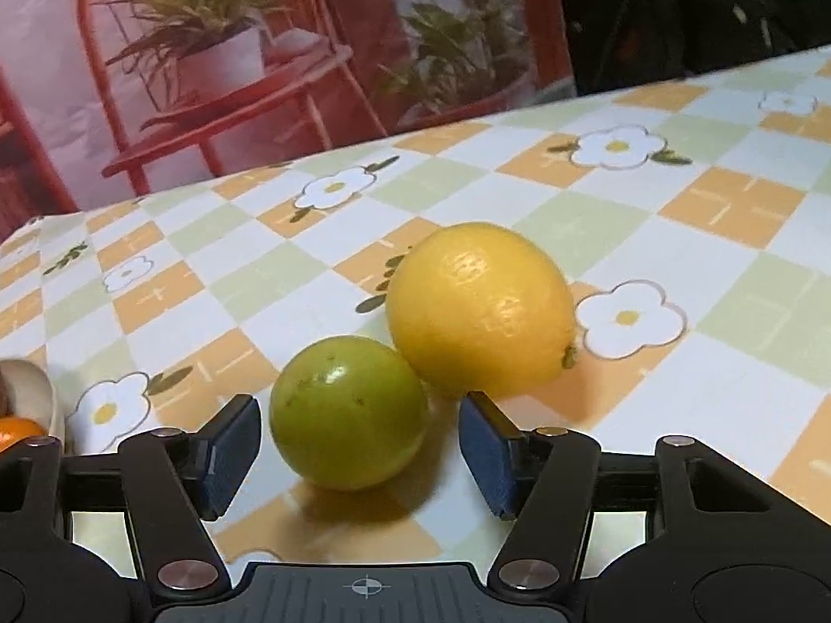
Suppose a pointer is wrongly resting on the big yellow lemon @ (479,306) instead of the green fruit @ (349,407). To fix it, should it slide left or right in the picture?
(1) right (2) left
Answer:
(2) left
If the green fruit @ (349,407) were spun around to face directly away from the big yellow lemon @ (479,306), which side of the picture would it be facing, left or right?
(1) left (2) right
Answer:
(1) left
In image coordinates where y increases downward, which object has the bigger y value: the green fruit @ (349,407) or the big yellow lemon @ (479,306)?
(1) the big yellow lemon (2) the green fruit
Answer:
(2) the green fruit
